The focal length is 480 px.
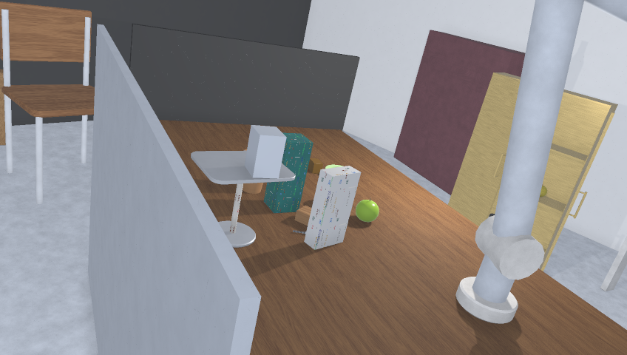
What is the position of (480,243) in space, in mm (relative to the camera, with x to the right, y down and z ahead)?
(355, 141, 1023)

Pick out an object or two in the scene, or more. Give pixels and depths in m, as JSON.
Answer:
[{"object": "box", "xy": [265, 151], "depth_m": 0.973}, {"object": "block", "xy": [315, 166], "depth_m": 1.569}]

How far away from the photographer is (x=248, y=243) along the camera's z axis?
108.0cm

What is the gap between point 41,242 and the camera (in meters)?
2.013

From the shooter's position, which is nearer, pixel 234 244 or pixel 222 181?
pixel 222 181

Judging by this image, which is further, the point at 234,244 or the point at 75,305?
the point at 75,305

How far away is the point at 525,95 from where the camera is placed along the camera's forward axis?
0.856m

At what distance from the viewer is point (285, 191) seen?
1244 mm

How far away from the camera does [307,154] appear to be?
1228mm

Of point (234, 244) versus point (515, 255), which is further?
point (234, 244)

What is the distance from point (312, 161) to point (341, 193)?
485 millimetres

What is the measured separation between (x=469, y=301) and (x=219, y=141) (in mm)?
1010

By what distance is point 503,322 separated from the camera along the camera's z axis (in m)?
1.002

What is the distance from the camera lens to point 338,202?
3.642 feet

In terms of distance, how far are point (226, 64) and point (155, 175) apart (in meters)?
1.131

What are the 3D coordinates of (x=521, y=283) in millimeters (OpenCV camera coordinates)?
(513, 261, 1184)

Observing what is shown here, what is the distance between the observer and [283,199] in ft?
4.108

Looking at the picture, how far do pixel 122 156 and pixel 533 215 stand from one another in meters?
0.864
